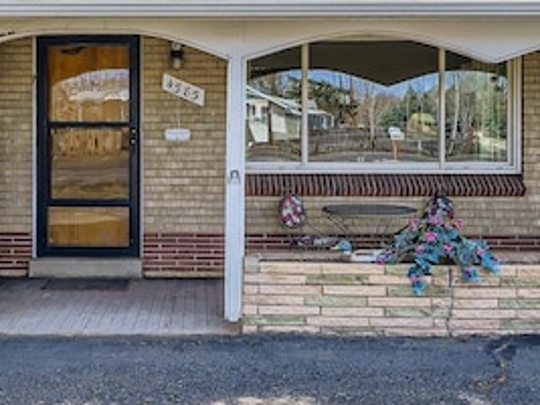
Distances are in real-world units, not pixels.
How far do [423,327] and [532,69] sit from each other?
11.5ft

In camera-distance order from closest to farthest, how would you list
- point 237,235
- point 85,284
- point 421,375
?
point 421,375, point 237,235, point 85,284

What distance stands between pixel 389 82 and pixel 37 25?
382cm

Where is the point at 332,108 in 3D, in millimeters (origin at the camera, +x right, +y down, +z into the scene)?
(632, -972, 8442)

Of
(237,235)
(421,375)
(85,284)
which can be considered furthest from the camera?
(85,284)

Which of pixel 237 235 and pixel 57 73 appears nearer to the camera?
pixel 237 235

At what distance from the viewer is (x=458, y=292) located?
20.4 ft

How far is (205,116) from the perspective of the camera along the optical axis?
813 centimetres

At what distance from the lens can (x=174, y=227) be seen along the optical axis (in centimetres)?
820

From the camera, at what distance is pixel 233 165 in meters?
6.35

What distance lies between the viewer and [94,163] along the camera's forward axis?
8120 mm

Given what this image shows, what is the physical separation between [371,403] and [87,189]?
4.30 metres

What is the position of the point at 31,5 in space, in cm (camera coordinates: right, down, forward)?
(-176, -146, 580)

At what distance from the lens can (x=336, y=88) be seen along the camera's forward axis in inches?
333

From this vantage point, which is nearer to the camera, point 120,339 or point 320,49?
point 120,339

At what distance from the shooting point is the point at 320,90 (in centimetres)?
842

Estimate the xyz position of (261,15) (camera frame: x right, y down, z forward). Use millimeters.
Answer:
(-65, -1399, 6042)

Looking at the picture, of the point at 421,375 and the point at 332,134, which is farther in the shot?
the point at 332,134

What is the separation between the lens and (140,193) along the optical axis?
814 cm

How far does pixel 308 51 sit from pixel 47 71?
8.77 feet

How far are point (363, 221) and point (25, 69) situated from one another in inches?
147

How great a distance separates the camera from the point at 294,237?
27.2 feet

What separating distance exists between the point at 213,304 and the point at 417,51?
344cm
